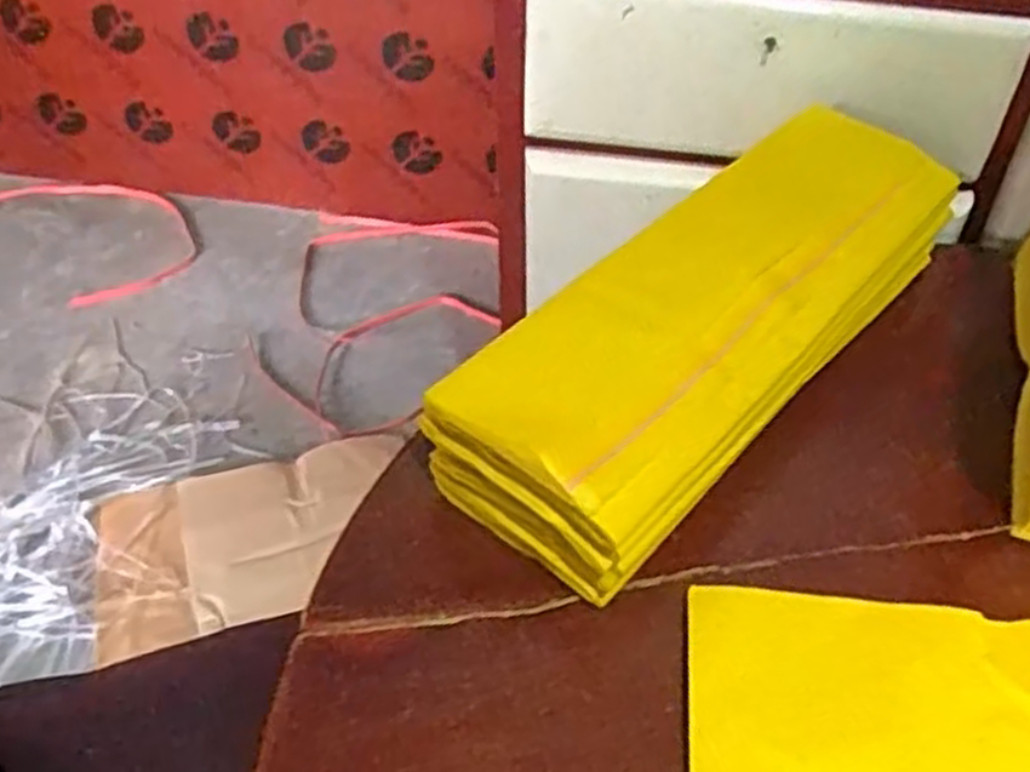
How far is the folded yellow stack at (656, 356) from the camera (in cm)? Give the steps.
Opposite edges: (871, 125), (486, 529)
Physical size ≈ 31.1 cm
Apparent size = √((871 − 486)² + (529 − 125)²) = 558 px
Focal length ≈ 970 px
Depth = focal length × physical size ÷ apparent size = 970 × 31.1 ÷ 558 = 54.1 cm
